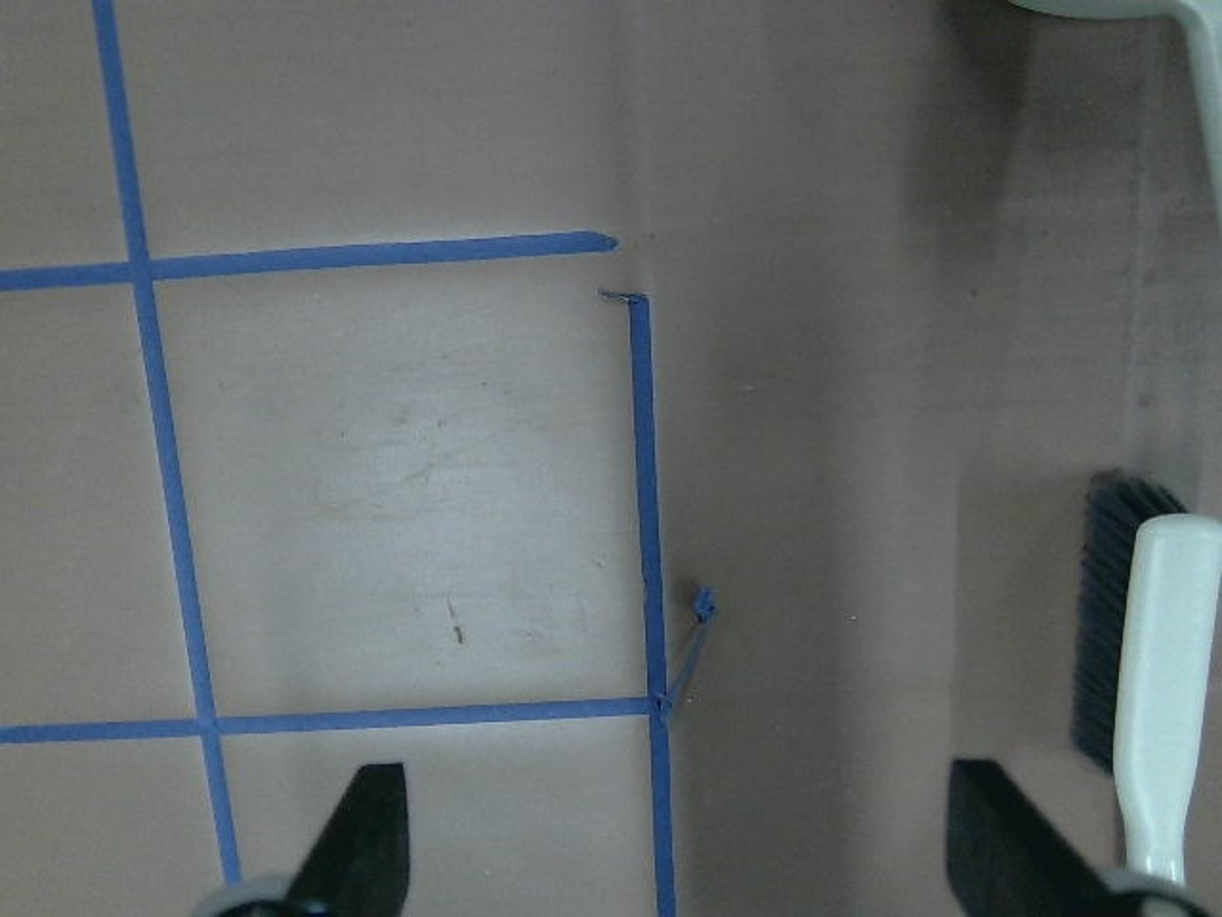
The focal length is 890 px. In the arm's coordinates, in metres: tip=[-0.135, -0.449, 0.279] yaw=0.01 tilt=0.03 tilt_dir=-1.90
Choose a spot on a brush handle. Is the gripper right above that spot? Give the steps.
Brush handle: pixel (1177, 553)
Spot straight below the gripper: (650, 496)
Offset right in the image: about 0.231 m
Offset up in the image: about -0.019 m
Image right, in the arm's axes = (cos(yaw), sin(yaw)) = (cos(0.01), sin(0.01)) = (1.000, 0.010)
Image up, in the arm's axes = (-sin(yaw), cos(yaw)) = (-0.010, 1.000)
Move = offset right * image right + offset up * image up = 0.231 * (1.000, 0.010) + (-0.019) * (-0.010, 1.000) = (0.231, -0.017) m
Target = tip + move = (-0.135, -0.449) + (0.231, -0.017) = (0.096, -0.466) m
Length of the move = sqrt(0.231^2 + (-0.017)^2) = 0.232 m
Lined up (within 0.02 m)? 0.232 >= 0.02, so no
